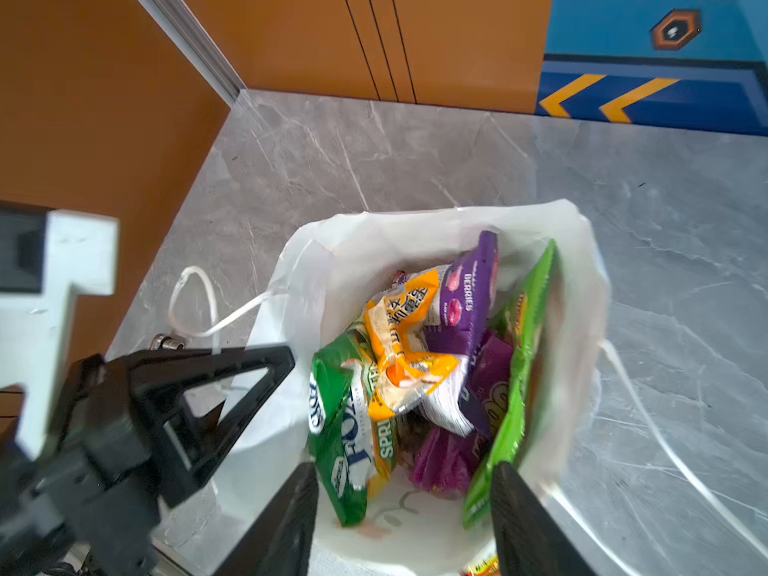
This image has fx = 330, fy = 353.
[request] Reading across the image the way English is read, which one comes earlier, the tall green packet at (521, 370) or the orange-and-white packet at (401, 351)?
[reply] the orange-and-white packet
[request] To reach the tall green packet at (521, 370) starting at the orange-and-white packet at (401, 351), which would be the wrong way to move in the image, right or left?
[reply] left
[request] Turn the image a quarter turn counterclockwise. Which of the small purple packet at (446, 458) or the tall green packet at (521, 370) would then be further right?
[reply] the small purple packet
